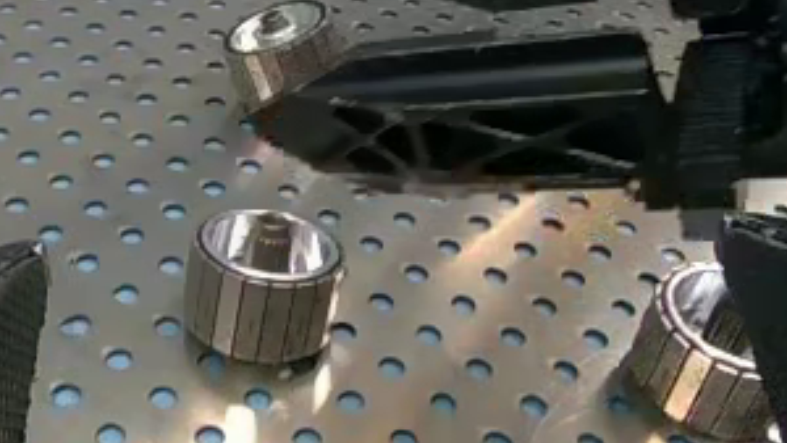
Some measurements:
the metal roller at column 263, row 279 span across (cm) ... 4
